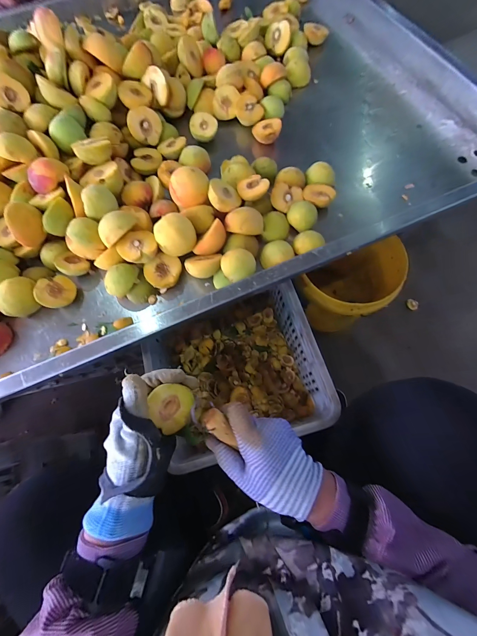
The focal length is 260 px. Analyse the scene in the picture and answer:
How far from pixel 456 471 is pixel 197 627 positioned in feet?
1.126

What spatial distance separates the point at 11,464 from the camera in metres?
0.473

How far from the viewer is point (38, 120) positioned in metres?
0.482

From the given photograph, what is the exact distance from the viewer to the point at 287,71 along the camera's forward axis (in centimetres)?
62.3

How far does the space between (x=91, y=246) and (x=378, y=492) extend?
0.534 meters

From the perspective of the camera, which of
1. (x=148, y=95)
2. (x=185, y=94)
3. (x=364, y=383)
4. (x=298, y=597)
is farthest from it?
(x=364, y=383)

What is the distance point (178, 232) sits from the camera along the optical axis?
418mm

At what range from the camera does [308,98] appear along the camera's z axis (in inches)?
24.99

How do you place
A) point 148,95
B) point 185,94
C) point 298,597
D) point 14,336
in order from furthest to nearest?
point 185,94 → point 148,95 → point 14,336 → point 298,597

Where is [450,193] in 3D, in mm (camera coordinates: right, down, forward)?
(385, -226, 471)

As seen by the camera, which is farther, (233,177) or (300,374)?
(300,374)

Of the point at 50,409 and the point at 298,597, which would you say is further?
the point at 50,409

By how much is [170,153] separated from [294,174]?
0.266m

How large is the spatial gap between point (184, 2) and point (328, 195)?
819mm

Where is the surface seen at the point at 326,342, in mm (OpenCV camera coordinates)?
(268, 75, 785)

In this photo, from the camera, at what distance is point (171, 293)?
0.466 metres

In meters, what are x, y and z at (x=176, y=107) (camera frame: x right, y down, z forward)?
(-0.144, -0.487, 0.601)

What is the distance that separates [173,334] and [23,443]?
371 mm

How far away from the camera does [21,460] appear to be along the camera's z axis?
0.488 meters

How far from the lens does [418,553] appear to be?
24.4cm

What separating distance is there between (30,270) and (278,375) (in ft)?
1.904

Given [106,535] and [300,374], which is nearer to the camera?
[106,535]

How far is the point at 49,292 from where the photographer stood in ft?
1.443
